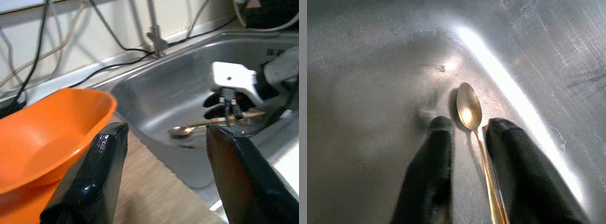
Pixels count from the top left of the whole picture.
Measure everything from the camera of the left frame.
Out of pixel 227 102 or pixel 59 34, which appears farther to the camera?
pixel 59 34

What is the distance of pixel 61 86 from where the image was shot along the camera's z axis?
1.668 feet

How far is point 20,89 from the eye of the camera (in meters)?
0.456

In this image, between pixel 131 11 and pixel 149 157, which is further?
pixel 131 11

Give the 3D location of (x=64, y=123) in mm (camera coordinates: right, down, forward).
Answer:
(-145, 15, 310)

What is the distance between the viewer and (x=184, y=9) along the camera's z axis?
64.9 cm

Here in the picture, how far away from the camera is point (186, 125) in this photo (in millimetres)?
565

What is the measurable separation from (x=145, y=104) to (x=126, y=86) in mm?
88

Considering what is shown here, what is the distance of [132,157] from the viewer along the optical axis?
0.786 ft

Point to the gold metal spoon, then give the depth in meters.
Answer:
(182,130), 0.535 meters

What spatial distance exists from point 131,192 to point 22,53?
44.0 centimetres

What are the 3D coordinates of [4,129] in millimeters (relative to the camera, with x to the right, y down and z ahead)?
(-218, 22, 275)

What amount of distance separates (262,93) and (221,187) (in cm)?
26.4

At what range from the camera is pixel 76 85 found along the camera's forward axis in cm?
52.0

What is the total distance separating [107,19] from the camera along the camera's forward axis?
53.0cm

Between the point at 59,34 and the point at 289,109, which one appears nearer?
the point at 289,109

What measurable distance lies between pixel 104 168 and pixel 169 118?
0.529 meters

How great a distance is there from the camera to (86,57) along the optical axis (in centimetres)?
53.8
